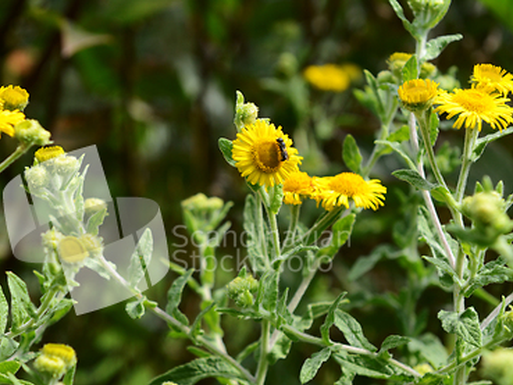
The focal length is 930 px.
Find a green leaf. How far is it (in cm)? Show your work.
Pixel: (198, 371)
Opposite edges: (149, 384), (234, 367)
Size in pixels = √((234 - 149)² + (384 - 367)²) = 87 px
Real size ≈ 2.6 cm
Distance = focal length · real size / size in pixels = 930 · 2.6 / 87 = 27.8 cm
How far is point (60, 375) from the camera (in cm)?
23.6
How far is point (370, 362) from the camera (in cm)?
26.7
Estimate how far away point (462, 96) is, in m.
0.258
